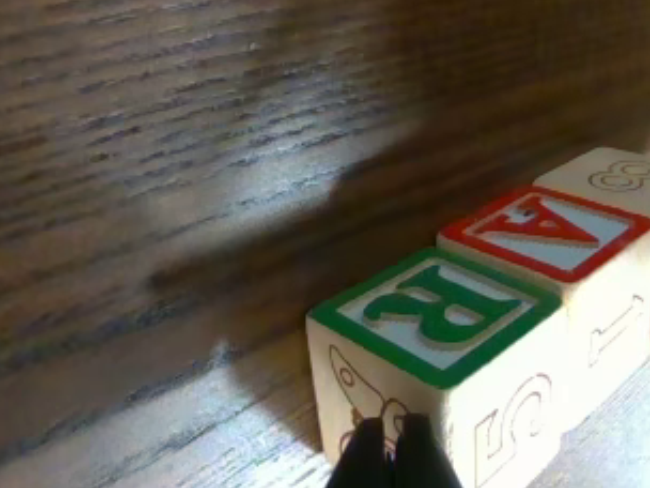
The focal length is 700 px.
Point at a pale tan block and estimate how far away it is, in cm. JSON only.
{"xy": [432, 343], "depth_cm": 10.1}
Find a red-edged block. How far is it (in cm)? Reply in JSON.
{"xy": [548, 230], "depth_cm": 12.6}
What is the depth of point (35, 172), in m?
0.076
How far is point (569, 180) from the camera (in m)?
0.144
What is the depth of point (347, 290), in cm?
11.5
